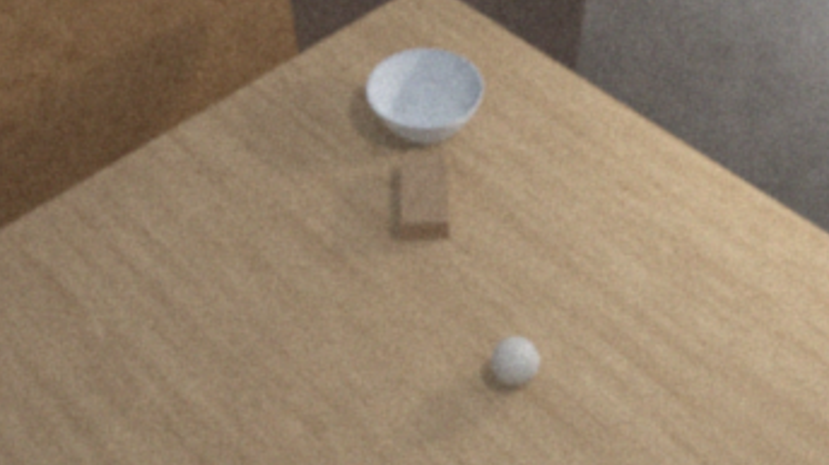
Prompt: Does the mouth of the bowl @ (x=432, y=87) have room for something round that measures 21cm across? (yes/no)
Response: no

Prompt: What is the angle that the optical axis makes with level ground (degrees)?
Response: 50

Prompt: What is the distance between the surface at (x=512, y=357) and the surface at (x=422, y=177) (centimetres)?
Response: 23

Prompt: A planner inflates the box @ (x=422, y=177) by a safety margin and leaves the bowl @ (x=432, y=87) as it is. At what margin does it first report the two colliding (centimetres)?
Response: 2

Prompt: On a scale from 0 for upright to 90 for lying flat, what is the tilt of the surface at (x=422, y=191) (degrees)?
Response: 90

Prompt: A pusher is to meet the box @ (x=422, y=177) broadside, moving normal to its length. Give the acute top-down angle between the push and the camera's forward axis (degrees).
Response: 90

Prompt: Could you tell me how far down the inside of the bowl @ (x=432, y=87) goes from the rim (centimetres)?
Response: 4

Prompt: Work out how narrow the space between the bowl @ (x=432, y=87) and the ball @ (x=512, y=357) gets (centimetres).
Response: 24

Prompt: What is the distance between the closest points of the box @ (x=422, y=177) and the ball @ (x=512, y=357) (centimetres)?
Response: 14

